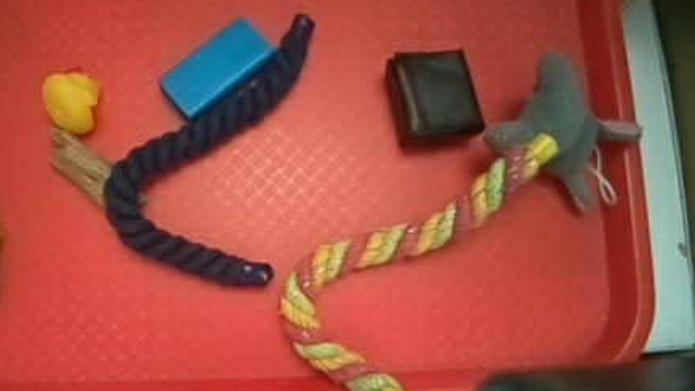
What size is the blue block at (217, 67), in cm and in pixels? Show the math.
Real span ≈ 6.5 cm
Edge pixels: (174, 101), (260, 35)
Apparent span = sqrt((260 - 174)^2 + (101 - 35)^2) = 108 px
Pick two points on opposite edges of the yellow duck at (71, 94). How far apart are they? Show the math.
Real span ≈ 3.5 cm
Edge pixels: (71, 71), (71, 132)
Apparent span = 132 - 71 = 61 px
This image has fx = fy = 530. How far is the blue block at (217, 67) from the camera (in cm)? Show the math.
Distance = focal length * real span / apparent span = 530 * 6.5 / 108 = 31.9 cm
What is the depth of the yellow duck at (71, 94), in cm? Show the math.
Distance = focal length * real span / apparent span = 530 * 3.5 / 61 = 30.4 cm
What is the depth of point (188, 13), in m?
0.32
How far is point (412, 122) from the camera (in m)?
0.30
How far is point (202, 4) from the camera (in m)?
0.32
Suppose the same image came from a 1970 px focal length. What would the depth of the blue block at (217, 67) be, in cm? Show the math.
Distance = focal length * real span / apparent span = 1970 * 6.5 / 108 = 118.6 cm
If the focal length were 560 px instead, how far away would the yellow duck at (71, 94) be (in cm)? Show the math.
Distance = focal length * real span / apparent span = 560 * 3.5 / 61 = 32.1 cm
